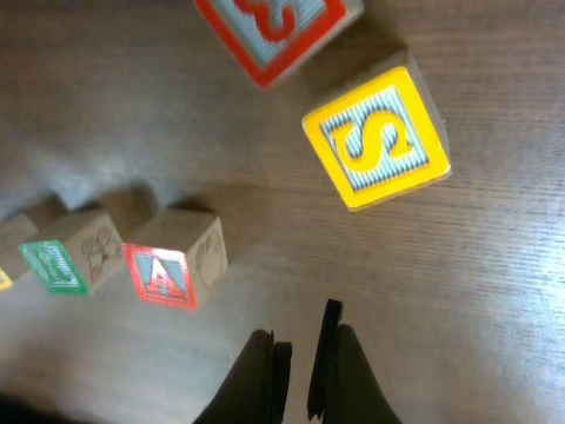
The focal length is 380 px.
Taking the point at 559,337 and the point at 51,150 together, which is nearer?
the point at 559,337

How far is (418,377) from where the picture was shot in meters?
0.181

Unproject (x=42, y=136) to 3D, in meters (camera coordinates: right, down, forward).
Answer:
(-0.114, -0.036, 0.179)

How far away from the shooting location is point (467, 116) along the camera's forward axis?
0.120 metres

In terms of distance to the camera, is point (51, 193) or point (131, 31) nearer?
point (131, 31)

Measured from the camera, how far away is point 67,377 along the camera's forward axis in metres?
0.296

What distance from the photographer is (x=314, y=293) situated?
175 millimetres

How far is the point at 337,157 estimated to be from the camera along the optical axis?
107 mm

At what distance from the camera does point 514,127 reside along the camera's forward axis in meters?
0.118

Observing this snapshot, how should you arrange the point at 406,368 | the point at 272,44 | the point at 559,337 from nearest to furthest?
the point at 272,44
the point at 559,337
the point at 406,368

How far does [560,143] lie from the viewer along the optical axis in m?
0.116

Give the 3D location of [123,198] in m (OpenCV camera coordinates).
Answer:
(-0.077, -0.007, 0.183)

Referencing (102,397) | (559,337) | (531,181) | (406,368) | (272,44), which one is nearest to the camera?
(272,44)

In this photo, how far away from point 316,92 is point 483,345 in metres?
0.125

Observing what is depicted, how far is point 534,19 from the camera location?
0.103 m

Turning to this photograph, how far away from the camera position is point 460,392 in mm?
178

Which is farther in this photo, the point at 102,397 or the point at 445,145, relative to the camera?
the point at 102,397

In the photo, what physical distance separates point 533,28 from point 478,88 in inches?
0.77

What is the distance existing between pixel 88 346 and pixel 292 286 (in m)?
0.175

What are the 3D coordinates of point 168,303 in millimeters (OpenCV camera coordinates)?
(-49, 39, 162)

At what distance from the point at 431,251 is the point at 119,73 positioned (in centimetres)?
14.1

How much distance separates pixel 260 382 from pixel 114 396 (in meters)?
0.278

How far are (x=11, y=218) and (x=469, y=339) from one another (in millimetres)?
240
